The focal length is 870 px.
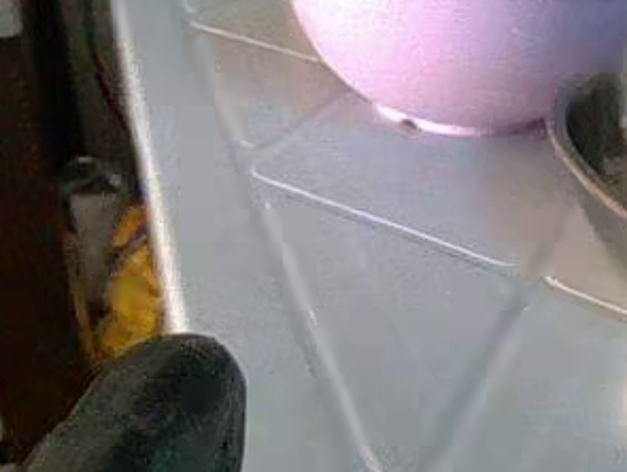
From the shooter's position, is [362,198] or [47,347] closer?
[362,198]

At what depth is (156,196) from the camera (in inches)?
11.17

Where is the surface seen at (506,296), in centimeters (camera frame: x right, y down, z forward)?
(5.2, 1.6, 22.8)

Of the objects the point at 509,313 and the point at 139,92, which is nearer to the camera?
the point at 509,313

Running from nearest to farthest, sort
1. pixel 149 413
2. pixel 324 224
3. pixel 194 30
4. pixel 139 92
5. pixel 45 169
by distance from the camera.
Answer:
pixel 149 413
pixel 324 224
pixel 139 92
pixel 194 30
pixel 45 169

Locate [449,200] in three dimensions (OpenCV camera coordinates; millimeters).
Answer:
(44, -11, 277)

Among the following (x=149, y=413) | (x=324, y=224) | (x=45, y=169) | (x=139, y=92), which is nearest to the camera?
(x=149, y=413)

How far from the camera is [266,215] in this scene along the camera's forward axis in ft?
0.879

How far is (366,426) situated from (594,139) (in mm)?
140

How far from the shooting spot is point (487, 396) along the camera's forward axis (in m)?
0.191

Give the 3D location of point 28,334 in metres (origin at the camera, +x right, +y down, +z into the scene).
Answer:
(-0.174, 0.063, 0.568)

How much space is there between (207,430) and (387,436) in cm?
9.8

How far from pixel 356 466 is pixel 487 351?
0.052m

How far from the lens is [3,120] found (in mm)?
489

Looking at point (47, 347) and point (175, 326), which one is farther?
point (47, 347)

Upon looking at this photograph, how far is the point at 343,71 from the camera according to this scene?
0.326m

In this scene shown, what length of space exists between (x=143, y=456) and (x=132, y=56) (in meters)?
0.338

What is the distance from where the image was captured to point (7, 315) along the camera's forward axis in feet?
1.830

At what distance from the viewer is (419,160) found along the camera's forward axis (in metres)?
0.302

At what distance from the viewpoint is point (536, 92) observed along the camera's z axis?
0.291 m

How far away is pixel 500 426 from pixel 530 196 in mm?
116

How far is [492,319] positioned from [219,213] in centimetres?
9.3

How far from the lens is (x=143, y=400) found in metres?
0.083
